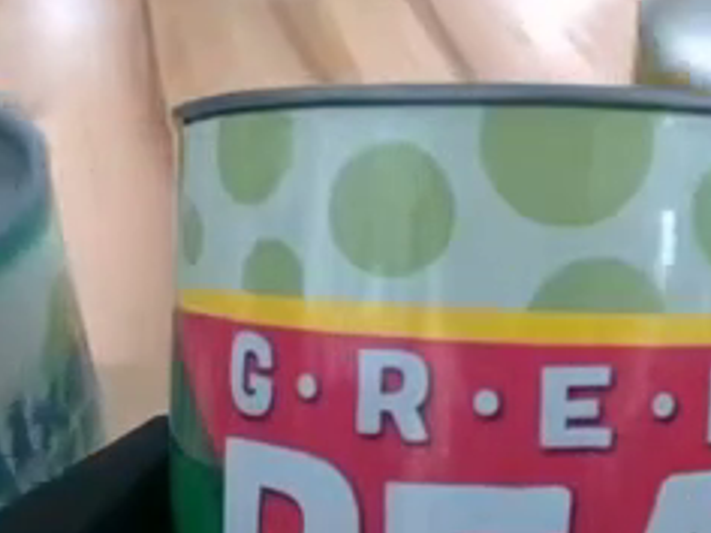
Of the spot at 287,61 and the spot at 619,200, which sits deeper in the scene?
My answer is the spot at 287,61.
The spot at 103,143 vs the spot at 143,483, which is nearer the lens?
the spot at 143,483
How far away from the viewer does the spot at 164,61 sit?
Its depth is about 0.482 m.
Which of the spot at 161,377 and the spot at 435,408 is at the front, depth-wise?
Pretty sure it's the spot at 435,408.
What's the length of the vector from the spot at 143,483 to the spot at 435,408?
That's roughly 0.035 m.
